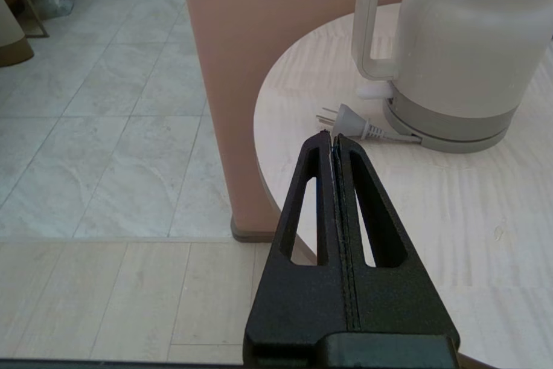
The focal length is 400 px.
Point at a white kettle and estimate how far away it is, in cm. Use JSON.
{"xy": [480, 5], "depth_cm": 32.3}
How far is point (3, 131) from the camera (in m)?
1.585
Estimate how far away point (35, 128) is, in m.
1.597
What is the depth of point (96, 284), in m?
1.128
